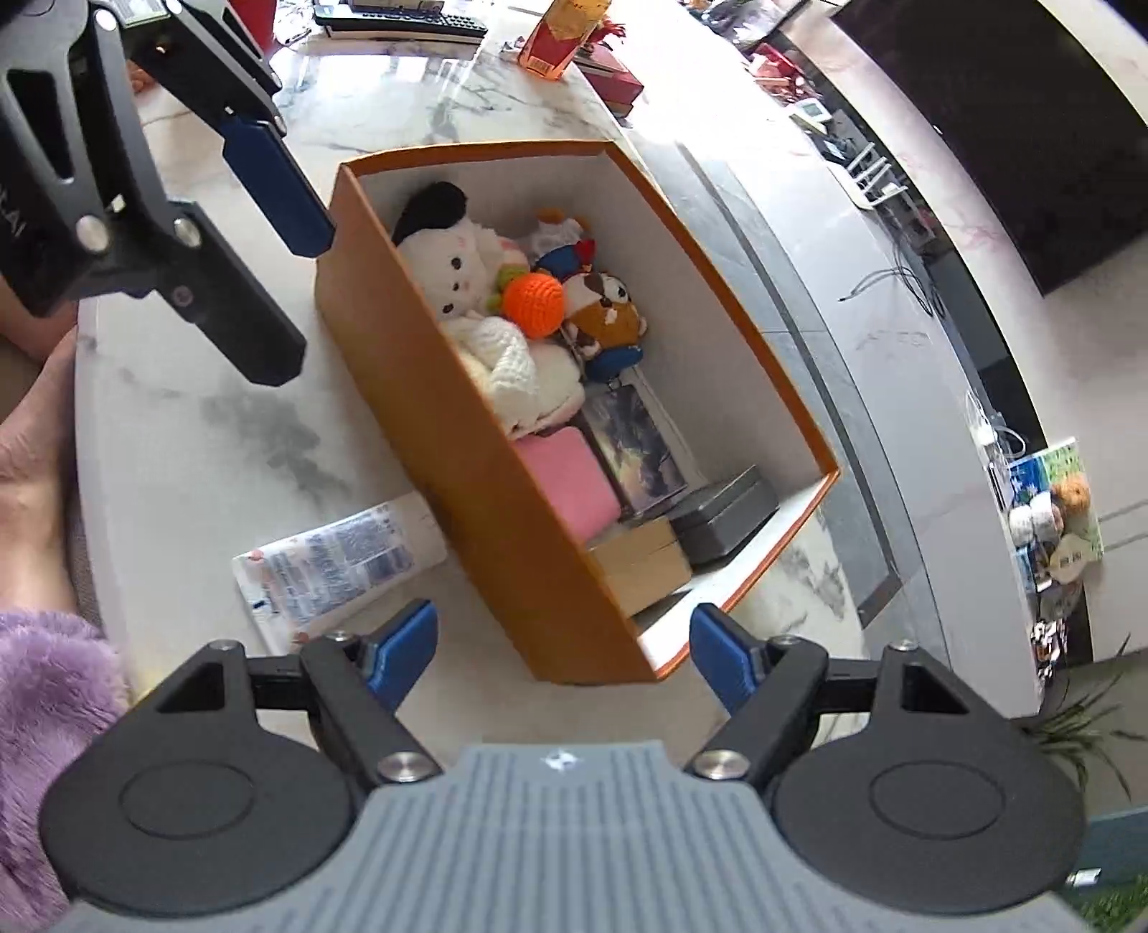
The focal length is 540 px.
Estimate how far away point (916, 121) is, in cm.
119.9
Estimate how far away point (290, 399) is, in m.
0.30
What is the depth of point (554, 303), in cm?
32.6
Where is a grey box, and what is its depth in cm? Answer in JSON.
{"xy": [725, 514], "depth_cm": 33.4}
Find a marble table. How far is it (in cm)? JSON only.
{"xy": [214, 430], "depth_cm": 26.8}
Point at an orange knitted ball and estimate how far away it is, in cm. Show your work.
Pixel: (533, 294)
Endpoints: (510, 280), (560, 325)
Apparent span = sqrt((560 - 510)^2 + (325 - 280)^2) = 67 px
Real span ≈ 4.3 cm
Depth = focal length * real span / apparent span = 540 * 4.3 / 67 = 34.7 cm
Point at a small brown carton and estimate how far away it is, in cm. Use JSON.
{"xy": [641, 564], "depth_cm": 31.2}
